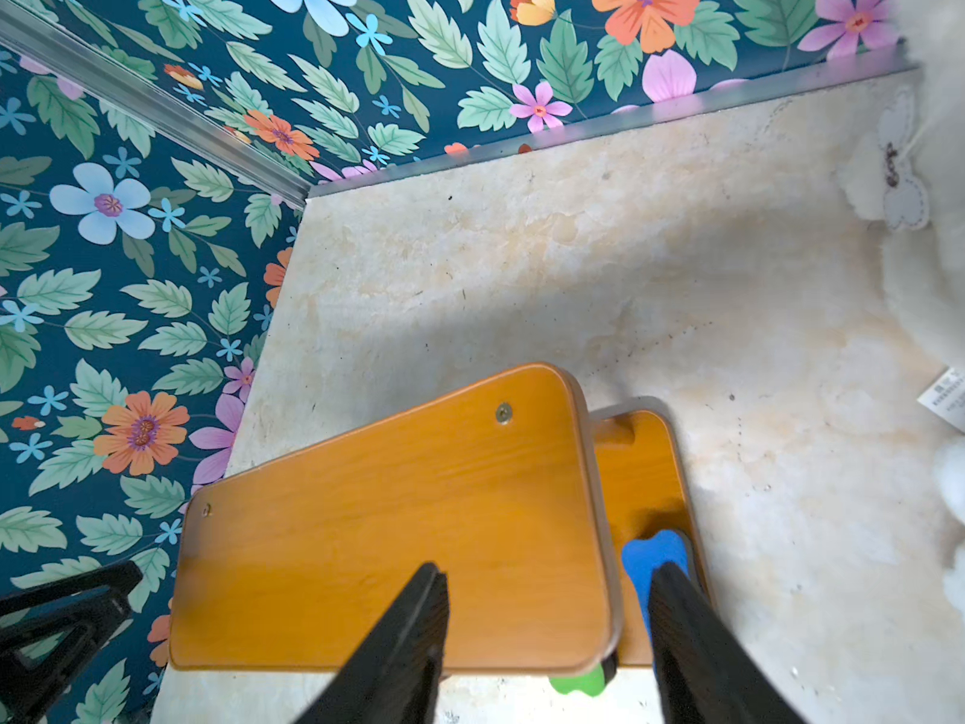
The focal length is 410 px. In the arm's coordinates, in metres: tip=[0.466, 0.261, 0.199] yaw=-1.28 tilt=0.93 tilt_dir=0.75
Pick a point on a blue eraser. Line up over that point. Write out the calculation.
Blue eraser: at (648, 554)
Where the gripper would land: (598, 565)
Offset right in the picture ≈ -0.019 m (measured parallel to the ground, though from here the point appears right of the landing spot)
Offset up in the picture ≈ -0.008 m (measured parallel to the ground, though from here the point appears above the landing spot)
Picture right, in the arm's axes = (cos(yaw), sin(yaw)) = (cos(-1.28), sin(-1.28)) = (0.287, -0.958)
Picture up, in the arm's axes = (-sin(yaw), cos(yaw)) = (0.958, 0.287)
Move = offset right * picture right + offset up * picture up = -0.019 * (0.287, -0.958) + (-0.008) * (0.958, 0.287) = (-0.013, 0.016) m
New position = tip + move = (0.466, 0.261) + (-0.013, 0.016) = (0.453, 0.277) m
Distance to move = sqrt((-0.013)^2 + 0.016^2) = 0.021 m
Lined up before the move (within 0.02 m)? 0.021 >= 0.02, so no
